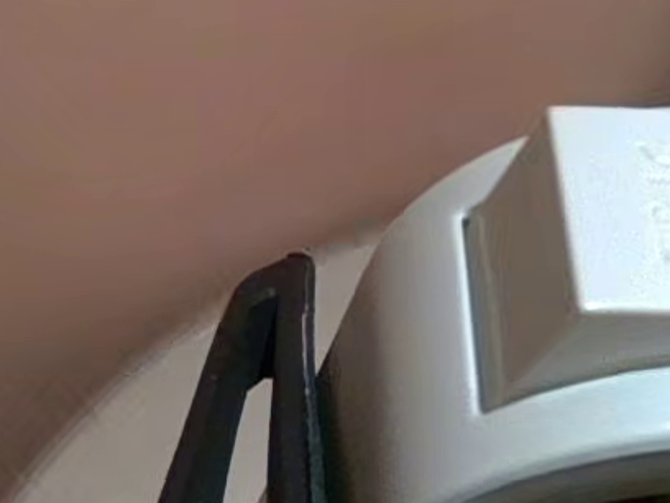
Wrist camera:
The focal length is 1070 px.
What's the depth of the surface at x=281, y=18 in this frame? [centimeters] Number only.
43.4
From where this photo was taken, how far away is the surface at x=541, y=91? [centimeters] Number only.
53.5
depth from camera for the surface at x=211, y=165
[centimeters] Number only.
47.3
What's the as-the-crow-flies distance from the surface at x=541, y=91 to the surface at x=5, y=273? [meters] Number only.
0.272
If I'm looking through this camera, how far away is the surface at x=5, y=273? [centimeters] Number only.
46.7
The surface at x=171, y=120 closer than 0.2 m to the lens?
No.
